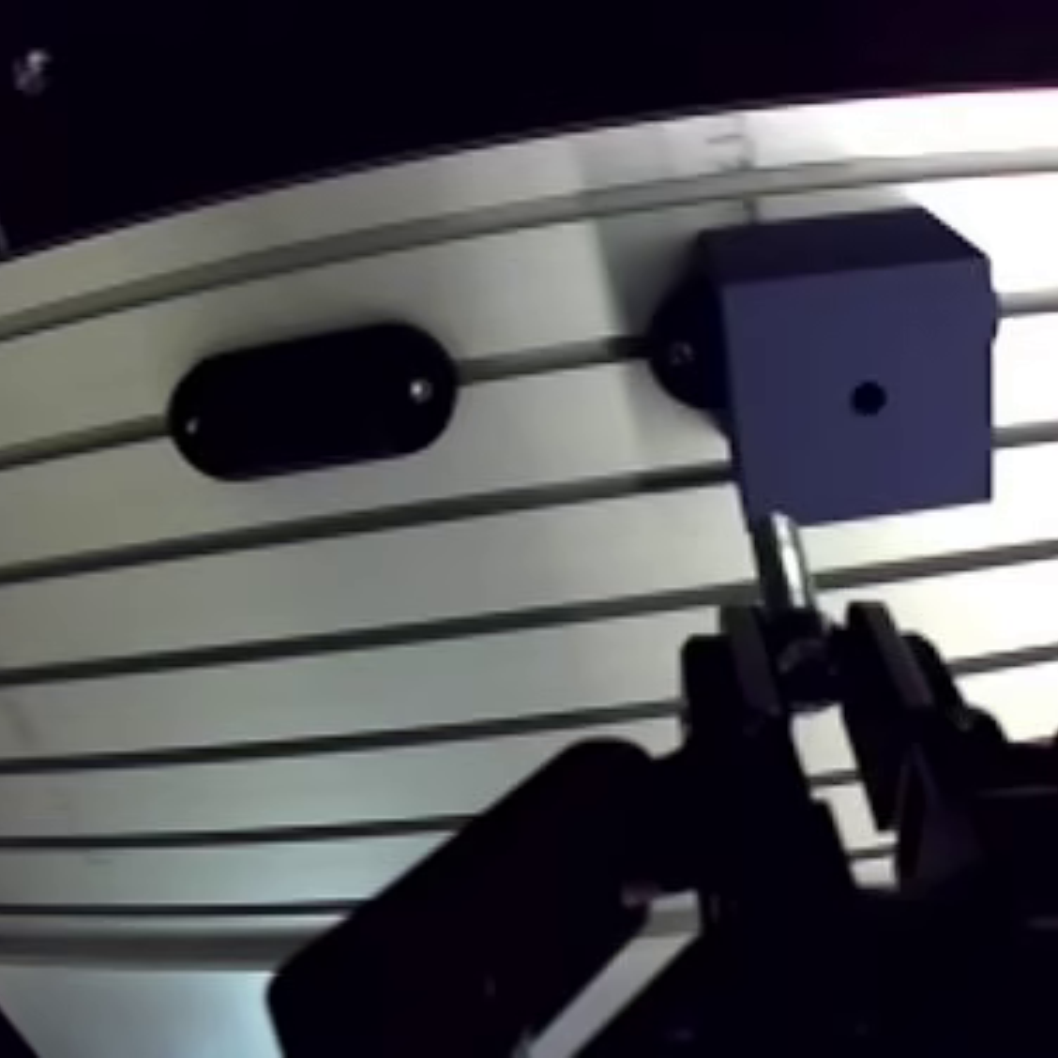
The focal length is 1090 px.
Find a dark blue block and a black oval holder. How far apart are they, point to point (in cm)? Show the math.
Dark blue block: at (853, 296), depth ≈ 27.6 cm
Black oval holder: at (333, 398), depth ≈ 34.9 cm
Gap across the image ≈ 15.7 cm
Depth gap = 34.9 − 27.6 = 7.3 cm
Distance = √(gap across the image² + depth gap²) = √(15.7² + 7.3²) = 17.3 cm
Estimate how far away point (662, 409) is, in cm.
36.6
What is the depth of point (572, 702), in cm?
42.5
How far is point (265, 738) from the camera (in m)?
0.43
